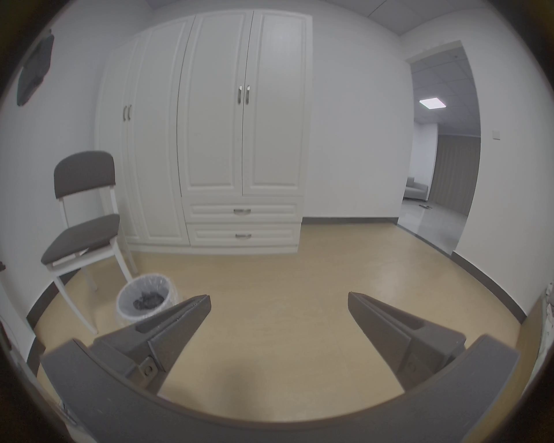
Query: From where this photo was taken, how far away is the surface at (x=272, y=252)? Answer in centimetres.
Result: 109.1 centimetres.
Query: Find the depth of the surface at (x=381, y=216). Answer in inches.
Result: 68.7 inches.
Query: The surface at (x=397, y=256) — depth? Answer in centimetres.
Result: 108.1 centimetres.
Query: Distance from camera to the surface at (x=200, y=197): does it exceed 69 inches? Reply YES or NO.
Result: NO.
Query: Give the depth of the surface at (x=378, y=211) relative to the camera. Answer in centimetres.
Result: 170.7 centimetres.
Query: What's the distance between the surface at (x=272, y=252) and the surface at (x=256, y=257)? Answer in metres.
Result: 0.122 metres.
